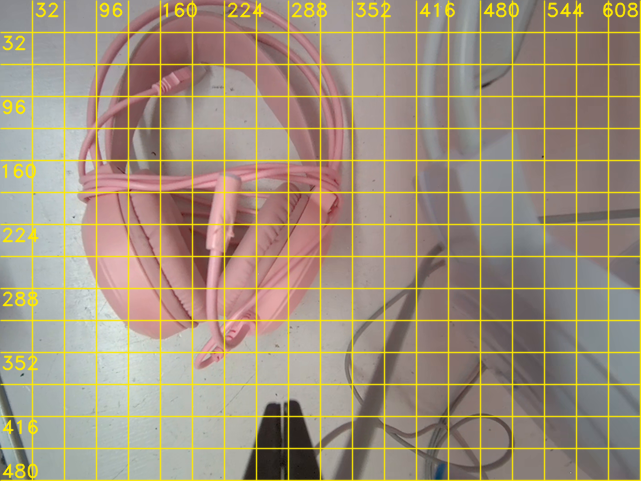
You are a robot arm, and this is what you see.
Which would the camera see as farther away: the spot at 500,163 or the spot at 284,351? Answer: the spot at 284,351
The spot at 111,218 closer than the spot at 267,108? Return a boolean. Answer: true
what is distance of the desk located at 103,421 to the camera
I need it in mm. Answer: 236 millimetres
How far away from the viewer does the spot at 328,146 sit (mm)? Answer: 277 millimetres
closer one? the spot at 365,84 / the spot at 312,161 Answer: the spot at 312,161
